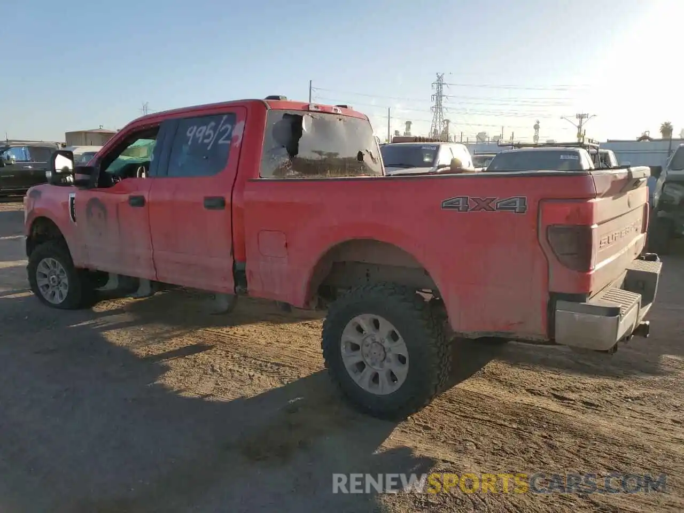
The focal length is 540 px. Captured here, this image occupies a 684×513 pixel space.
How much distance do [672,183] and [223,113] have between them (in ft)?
26.4

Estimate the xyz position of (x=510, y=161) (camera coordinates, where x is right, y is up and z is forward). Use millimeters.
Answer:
(3297, 1855, 10656)

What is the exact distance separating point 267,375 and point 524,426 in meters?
2.02

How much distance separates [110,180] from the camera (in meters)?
5.71

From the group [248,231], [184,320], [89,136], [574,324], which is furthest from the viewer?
[89,136]

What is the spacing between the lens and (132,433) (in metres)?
3.57

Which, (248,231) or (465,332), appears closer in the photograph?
(465,332)

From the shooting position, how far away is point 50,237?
6.60 metres

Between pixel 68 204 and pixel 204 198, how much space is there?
2.37m

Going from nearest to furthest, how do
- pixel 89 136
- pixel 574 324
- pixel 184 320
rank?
pixel 574 324 → pixel 184 320 → pixel 89 136

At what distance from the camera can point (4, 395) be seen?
4176mm

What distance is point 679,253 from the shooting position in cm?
1005

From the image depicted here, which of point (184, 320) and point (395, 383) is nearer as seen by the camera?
point (395, 383)

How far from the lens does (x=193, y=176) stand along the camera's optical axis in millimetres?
4676

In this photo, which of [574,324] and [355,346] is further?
[355,346]

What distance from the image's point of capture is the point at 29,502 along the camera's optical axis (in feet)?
9.47

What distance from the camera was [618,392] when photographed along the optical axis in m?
4.08

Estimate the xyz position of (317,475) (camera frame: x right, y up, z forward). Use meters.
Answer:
(-0.14, -1.24, 3.08)

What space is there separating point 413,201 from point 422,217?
119 mm

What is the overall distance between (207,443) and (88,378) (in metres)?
1.63

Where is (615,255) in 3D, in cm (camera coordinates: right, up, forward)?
(172, 1, 343)

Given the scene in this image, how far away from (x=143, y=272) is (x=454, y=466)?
3473mm

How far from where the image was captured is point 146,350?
16.8 feet
